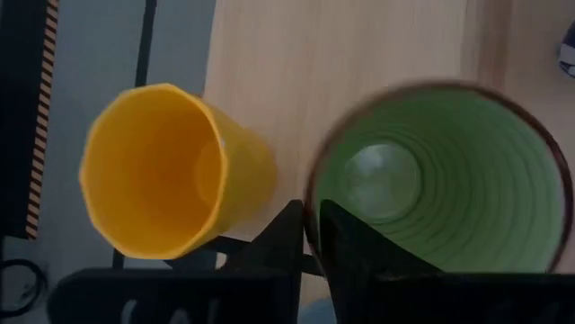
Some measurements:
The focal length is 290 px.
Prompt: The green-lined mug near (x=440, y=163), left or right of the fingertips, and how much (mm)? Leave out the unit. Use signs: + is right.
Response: +58

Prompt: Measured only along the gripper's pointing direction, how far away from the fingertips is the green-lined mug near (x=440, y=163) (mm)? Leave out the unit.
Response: 28

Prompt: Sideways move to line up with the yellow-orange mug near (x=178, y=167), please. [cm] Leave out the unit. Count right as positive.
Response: -9.0

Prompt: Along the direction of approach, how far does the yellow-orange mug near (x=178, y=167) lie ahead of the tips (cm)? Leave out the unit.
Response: 9.8

